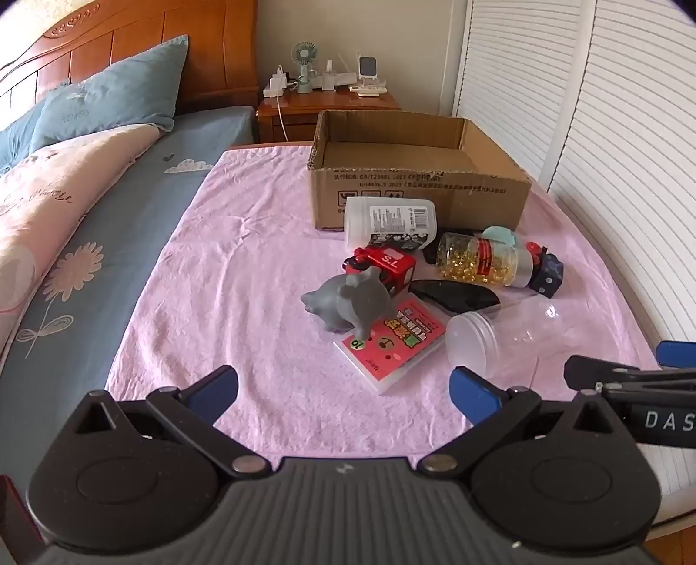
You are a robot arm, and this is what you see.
From where this photo was taken, how far away is the spot at (489, 251)?

27.2 centimetres

So how far is the spot at (185, 233) from the spot at (233, 421)?

24.6 centimetres

For this image, determine the depth of the spot at (453, 431).

20.5 centimetres

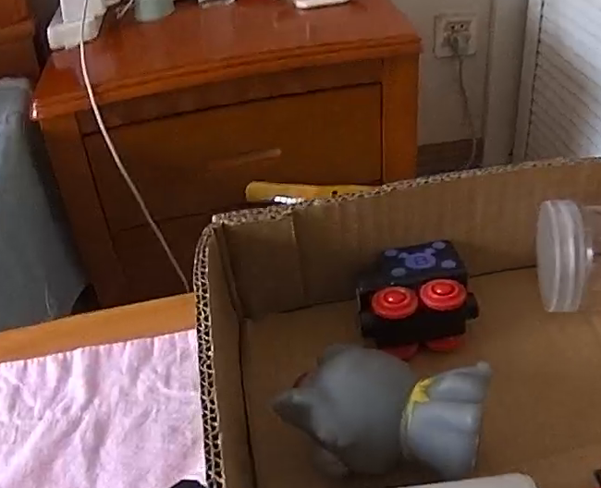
From where this photo was taken, how far away is the spot at (547, 263)?

29.8 centimetres

So how far is the spot at (349, 237) from the spot at (430, 163)?

111.3 centimetres

For this image, determine the depth of the spot at (430, 163).

138.7 centimetres

